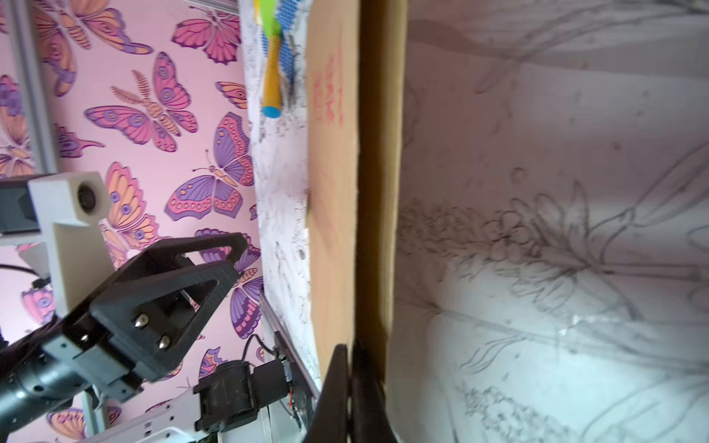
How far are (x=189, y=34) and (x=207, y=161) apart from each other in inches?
11.24

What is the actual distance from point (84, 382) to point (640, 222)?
0.317 meters

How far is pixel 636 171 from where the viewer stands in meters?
0.079

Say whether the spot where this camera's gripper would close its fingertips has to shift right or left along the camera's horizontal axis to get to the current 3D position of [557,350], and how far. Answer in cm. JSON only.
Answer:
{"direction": "right", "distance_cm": 8.6}

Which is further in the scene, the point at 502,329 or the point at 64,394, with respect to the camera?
the point at 64,394

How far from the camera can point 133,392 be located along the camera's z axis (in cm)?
16.6

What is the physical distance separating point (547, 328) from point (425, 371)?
0.301 ft

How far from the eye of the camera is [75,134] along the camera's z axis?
1.734ft

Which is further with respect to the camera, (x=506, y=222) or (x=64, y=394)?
(x=64, y=394)

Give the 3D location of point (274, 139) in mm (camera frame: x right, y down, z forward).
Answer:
(-128, -127, 437)

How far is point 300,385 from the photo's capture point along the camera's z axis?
0.425 metres

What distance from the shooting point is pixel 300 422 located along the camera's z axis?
452mm

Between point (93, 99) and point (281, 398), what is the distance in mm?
698

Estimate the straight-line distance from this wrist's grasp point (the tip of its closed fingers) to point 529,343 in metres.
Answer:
0.083

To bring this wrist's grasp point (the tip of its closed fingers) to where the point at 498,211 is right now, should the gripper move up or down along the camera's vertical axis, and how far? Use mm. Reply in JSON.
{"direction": "up", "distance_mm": 53}

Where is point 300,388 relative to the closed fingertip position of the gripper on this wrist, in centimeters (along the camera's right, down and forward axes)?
(-8.1, 21.9, 32.5)

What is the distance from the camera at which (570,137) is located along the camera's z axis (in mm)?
92

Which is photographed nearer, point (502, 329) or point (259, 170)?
point (502, 329)

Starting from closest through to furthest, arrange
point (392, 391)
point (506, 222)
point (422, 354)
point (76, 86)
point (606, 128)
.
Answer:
point (606, 128), point (506, 222), point (422, 354), point (392, 391), point (76, 86)

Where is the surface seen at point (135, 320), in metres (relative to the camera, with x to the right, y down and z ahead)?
(-0.139, 0.063, 0.162)

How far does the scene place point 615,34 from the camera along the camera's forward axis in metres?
0.080

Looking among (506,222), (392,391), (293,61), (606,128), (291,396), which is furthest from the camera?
(291,396)

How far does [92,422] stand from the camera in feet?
1.849

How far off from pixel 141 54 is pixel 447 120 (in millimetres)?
747

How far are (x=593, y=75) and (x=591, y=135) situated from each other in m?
0.018

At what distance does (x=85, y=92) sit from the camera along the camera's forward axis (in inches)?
20.86

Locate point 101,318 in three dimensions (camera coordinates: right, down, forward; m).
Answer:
(-0.149, 0.057, 0.150)
